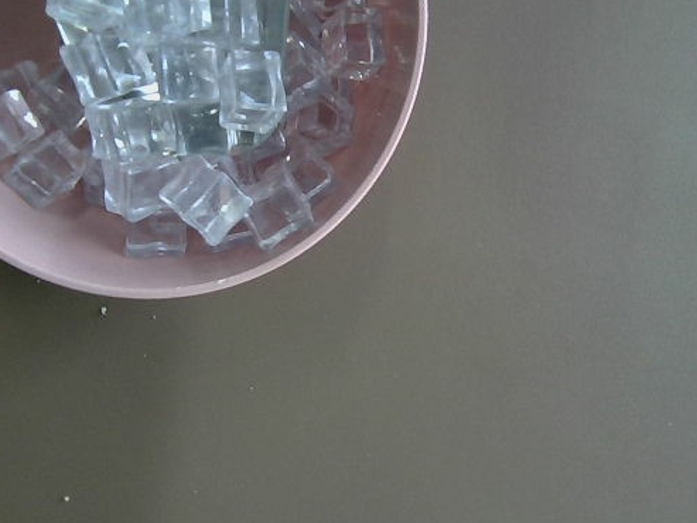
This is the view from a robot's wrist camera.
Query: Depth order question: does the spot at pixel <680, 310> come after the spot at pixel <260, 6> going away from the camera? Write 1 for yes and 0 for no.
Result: 1
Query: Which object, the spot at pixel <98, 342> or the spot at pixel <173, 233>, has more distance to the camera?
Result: the spot at pixel <98, 342>
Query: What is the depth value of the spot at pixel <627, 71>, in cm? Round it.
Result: ~33 centimetres
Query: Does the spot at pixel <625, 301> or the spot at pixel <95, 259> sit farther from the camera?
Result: the spot at pixel <625, 301>
